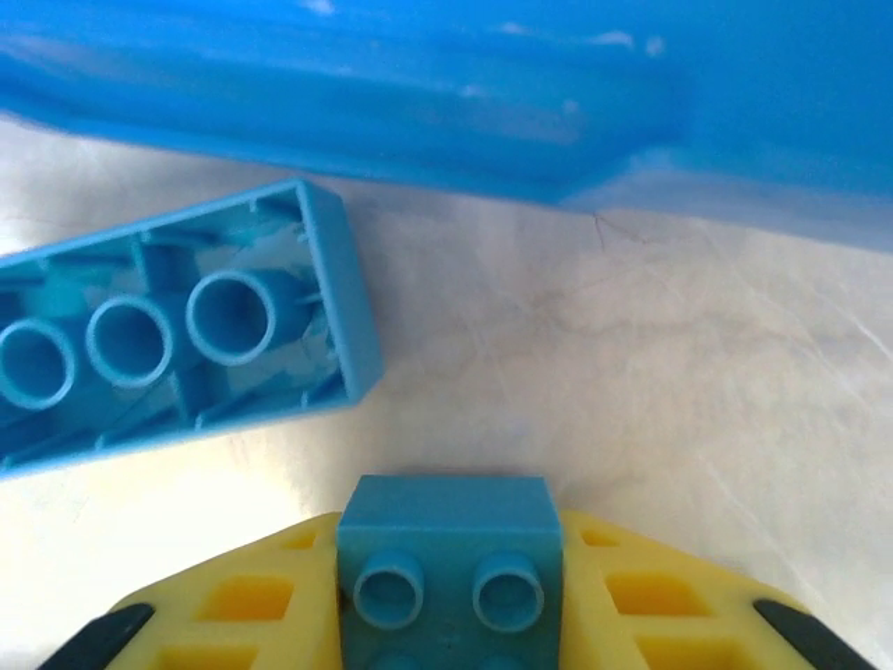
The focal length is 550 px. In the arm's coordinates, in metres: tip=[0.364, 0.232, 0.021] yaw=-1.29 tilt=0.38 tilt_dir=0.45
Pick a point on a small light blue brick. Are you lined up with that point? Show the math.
Small light blue brick: pixel (448, 559)
Spot straight below the gripper: (448, 543)
Error right in the picture ≈ 0.002 m
Error up in the picture ≈ 0.007 m (measured in the arm's xy plane; from this camera angle, the point appears below the landing spot)
Picture right, in the arm's axes = (cos(yaw), sin(yaw)) = (cos(-1.29), sin(-1.29)) = (0.277, -0.961)
Picture up, in the arm's axes = (-sin(yaw), cos(yaw)) = (0.961, 0.277)
Move = error right × picture right + error up × picture up = 0.002 × (0.277, -0.961) + 0.007 × (0.961, 0.277) = (0.007, 0.000) m
Target = tip + move = (0.364, 0.232) + (0.007, 0.000) = (0.371, 0.232) m
Length of the move = √(0.007² + 0.000²) = 0.007 m
Lined up (within 0.02 m)? 0.007 < 0.02, so yes
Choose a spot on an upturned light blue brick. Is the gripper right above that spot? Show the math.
Upturned light blue brick: pixel (168, 335)
Spot straight below the gripper: (448, 543)
Error right in the picture ≈ -0.038 m
Error up in the picture ≈ 0.037 m
Picture right, in the arm's axes = (cos(yaw), sin(yaw)) = (cos(-1.29), sin(-1.29)) = (0.277, -0.961)
Picture up, in the arm's axes = (-sin(yaw), cos(yaw)) = (0.961, 0.277)
Move = error right × picture right + error up × picture up = -0.038 × (0.277, -0.961) + 0.037 × (0.961, 0.277) = (0.025, 0.047) m
Target = tip + move = (0.364, 0.232) + (0.025, 0.047) = (0.389, 0.279) m
Length of the move = √(0.025² + 0.047²) = 0.053 m
Lined up (within 0.02 m)? 0.053 ≥ 0.02, so no
